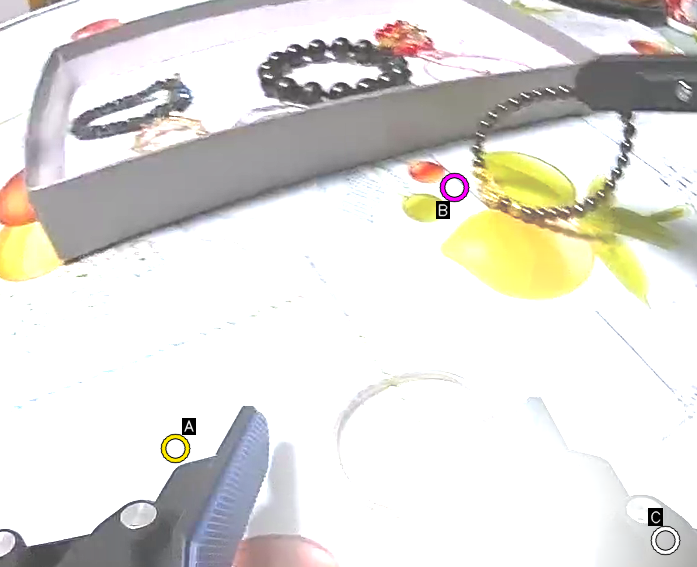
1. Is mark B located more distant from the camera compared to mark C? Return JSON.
{"answer": true}
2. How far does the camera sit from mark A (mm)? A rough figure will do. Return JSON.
{"answer_mm": 134}
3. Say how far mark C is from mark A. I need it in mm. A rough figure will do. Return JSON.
{"answer_mm": 123}
